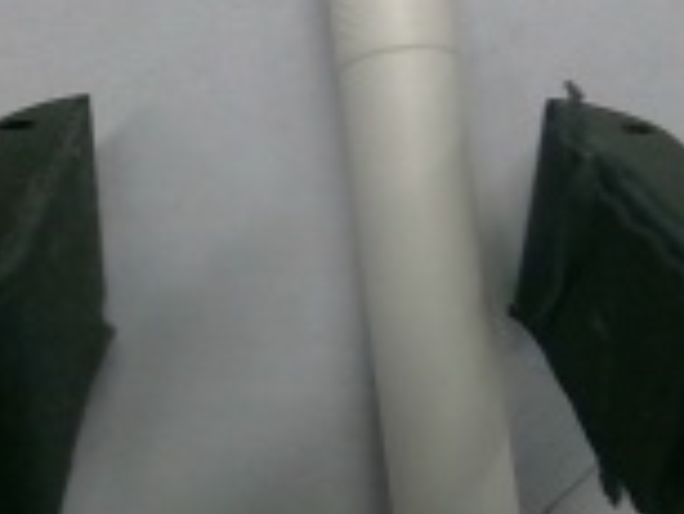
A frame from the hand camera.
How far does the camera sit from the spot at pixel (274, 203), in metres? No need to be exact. Its depth is about 0.11 metres.
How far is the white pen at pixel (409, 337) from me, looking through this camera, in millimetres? It's about 101 millimetres away.
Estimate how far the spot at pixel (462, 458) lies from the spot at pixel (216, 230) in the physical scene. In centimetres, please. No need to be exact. 4 centimetres or so.
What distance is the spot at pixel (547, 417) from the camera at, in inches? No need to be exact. Depth: 4 inches.
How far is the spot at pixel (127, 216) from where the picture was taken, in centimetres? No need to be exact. It's roughly 10 centimetres from the lens.
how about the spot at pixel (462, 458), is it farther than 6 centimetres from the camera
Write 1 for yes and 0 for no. 1
